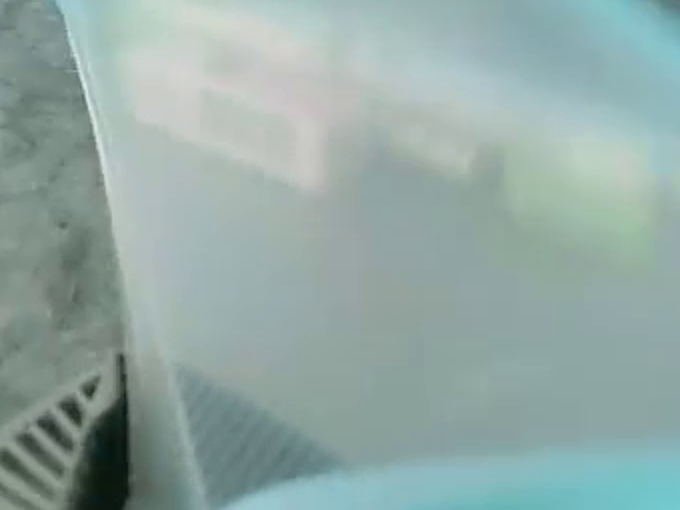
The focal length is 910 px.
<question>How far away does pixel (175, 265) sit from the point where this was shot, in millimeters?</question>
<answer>153 mm</answer>
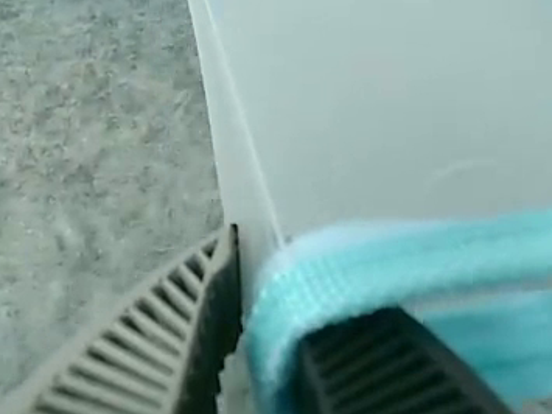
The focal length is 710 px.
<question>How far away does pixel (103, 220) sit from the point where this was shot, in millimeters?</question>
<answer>179 mm</answer>
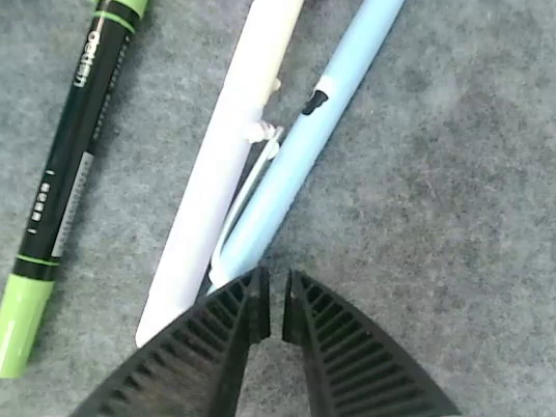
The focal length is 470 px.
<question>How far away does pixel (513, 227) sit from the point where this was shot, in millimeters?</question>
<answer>143 mm</answer>
